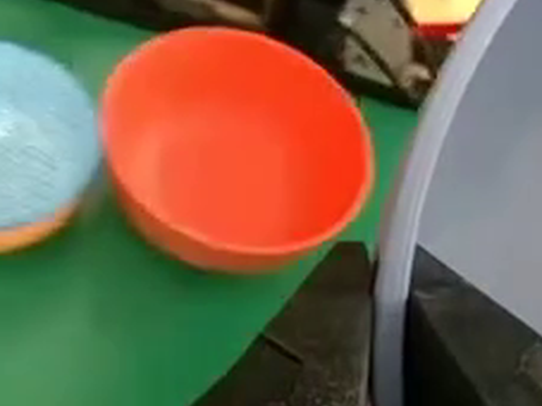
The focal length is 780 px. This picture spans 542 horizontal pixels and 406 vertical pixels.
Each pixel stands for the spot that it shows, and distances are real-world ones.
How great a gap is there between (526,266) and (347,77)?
1.377ft

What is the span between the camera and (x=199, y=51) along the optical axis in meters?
0.446

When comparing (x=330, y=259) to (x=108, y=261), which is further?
(x=108, y=261)

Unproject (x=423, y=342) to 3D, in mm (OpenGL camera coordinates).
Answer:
(16, -15, -82)

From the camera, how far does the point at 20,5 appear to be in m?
0.512

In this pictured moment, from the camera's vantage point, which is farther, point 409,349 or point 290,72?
point 290,72

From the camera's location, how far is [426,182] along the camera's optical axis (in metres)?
0.091

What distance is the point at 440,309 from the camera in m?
0.083

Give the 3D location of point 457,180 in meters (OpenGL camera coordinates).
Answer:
(0.029, 0.004, -0.119)

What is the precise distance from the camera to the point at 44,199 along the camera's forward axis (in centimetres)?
39.1

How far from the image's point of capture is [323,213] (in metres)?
0.429

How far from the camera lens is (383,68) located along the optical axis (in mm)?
533

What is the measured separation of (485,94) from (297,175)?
1.133ft

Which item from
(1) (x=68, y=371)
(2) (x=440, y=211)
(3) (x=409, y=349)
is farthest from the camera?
(1) (x=68, y=371)

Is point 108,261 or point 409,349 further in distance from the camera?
point 108,261

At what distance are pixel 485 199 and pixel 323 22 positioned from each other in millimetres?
401

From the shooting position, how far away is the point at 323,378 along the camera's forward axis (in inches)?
2.69

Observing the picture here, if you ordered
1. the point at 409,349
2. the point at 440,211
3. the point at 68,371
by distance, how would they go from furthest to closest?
1. the point at 68,371
2. the point at 440,211
3. the point at 409,349

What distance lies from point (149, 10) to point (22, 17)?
0.081m

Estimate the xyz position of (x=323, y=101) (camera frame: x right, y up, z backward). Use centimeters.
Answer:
(3.2, 6.0, -45.7)

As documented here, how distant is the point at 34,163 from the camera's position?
0.414 metres

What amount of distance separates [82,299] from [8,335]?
40 millimetres

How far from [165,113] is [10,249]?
117 millimetres
